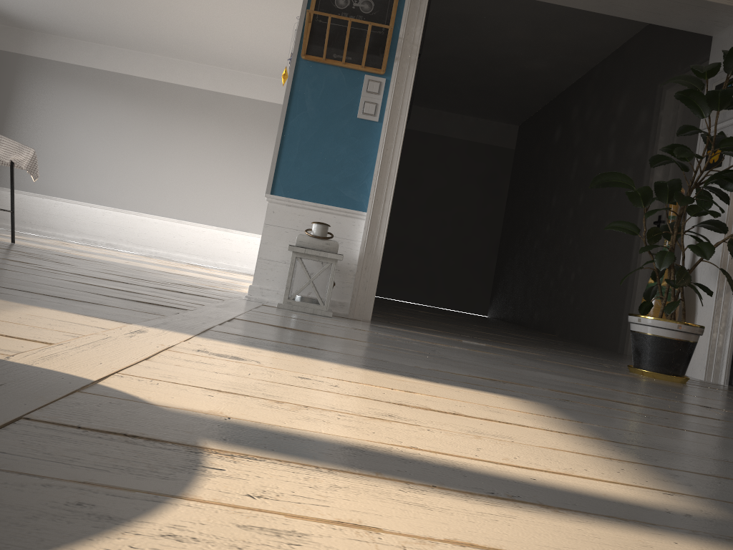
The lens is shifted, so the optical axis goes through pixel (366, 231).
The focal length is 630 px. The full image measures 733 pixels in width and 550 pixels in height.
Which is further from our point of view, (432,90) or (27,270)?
(432,90)

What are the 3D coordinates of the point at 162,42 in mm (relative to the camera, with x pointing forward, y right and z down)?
(8969, -2894, -2677)

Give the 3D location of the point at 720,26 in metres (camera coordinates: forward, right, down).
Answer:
(4.07, 2.27, -1.32)

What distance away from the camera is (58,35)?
9.54 metres

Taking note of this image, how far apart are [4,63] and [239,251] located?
4506 millimetres

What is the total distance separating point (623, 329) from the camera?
17.2 feet

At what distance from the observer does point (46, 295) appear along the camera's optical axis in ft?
6.38

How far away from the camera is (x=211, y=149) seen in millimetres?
9584

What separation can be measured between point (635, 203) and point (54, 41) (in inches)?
361

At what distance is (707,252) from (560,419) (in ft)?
6.68

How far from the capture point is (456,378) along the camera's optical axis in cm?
174

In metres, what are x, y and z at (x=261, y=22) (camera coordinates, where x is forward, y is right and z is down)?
(7.53, -1.25, -2.49)

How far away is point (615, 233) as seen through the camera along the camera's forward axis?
571cm

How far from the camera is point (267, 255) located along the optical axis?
3569 mm

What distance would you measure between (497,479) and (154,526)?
1.54 feet

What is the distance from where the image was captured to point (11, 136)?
943 centimetres

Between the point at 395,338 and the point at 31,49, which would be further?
the point at 31,49

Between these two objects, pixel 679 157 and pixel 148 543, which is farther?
pixel 679 157

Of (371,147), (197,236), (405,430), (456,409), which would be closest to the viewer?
(405,430)

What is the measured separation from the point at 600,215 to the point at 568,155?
1.44m

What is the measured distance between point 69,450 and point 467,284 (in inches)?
364

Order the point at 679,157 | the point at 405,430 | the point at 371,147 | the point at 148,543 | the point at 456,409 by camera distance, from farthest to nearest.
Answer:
the point at 371,147 > the point at 679,157 > the point at 456,409 > the point at 405,430 > the point at 148,543

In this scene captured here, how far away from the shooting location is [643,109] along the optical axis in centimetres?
561
